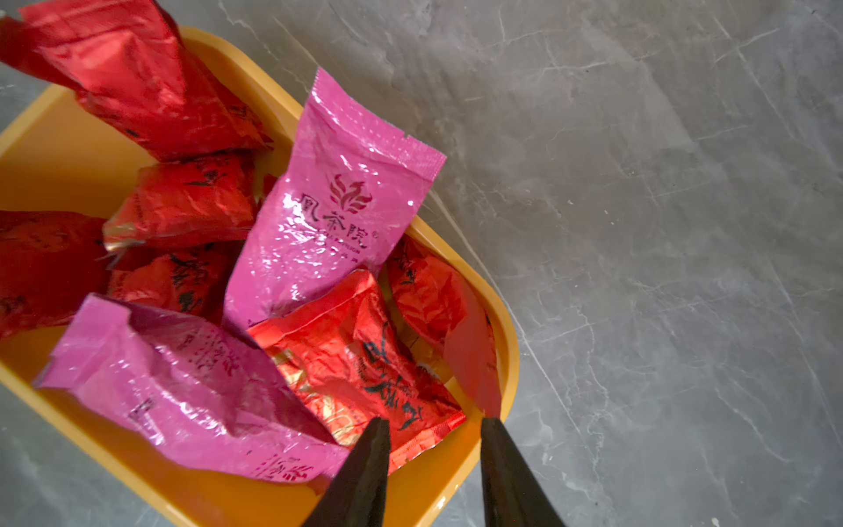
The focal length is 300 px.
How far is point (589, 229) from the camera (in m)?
0.221
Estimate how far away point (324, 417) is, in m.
0.132
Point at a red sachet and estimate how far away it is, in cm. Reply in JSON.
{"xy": [347, 368], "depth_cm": 12.3}
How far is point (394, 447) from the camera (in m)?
0.140
